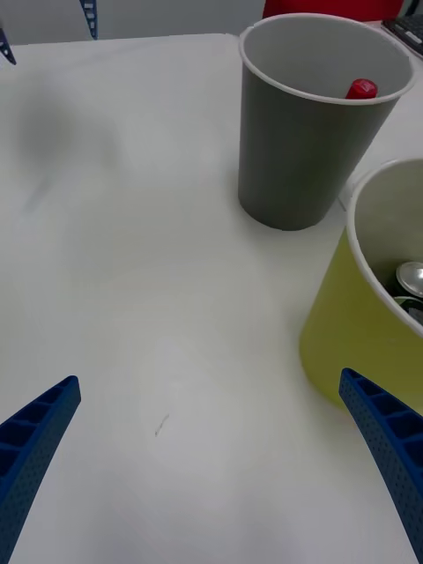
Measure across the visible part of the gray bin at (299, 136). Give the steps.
Physical size ~ 16.7 cm
Edges: (242, 121), (383, 122)
Size in the image = sqrt((383 - 242)**2 + (122 - 121)**2) = 141 px
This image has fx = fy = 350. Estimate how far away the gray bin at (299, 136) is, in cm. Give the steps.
Distance = focal length * physical size / size in the image = 350 * 16.7 / 141 = 41.5 cm
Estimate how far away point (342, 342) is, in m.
0.314
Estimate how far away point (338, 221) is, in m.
0.557
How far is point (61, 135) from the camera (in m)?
0.622
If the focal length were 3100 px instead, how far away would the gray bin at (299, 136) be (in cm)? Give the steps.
Distance = focal length * physical size / size in the image = 3100 * 16.7 / 141 = 367.2 cm
